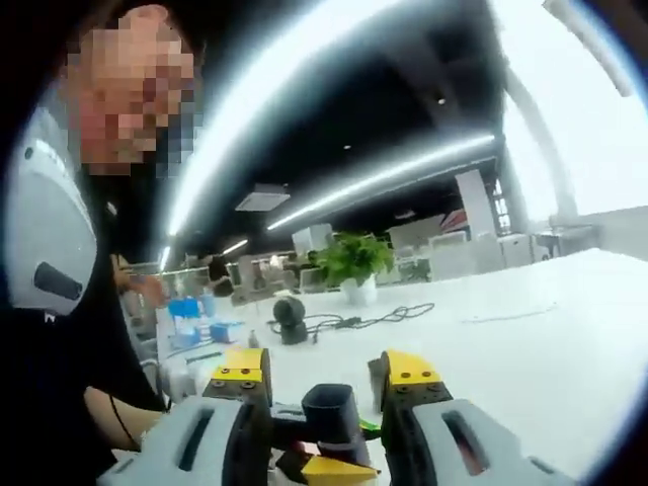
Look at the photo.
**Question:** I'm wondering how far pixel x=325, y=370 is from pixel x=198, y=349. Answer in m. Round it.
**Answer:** Roughly 0.5 meters.

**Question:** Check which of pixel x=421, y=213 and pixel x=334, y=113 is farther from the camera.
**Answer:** Farther: pixel x=421, y=213

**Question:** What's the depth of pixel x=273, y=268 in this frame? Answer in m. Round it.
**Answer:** The depth is 5.1 meters.

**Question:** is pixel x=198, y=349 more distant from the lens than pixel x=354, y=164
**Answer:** no

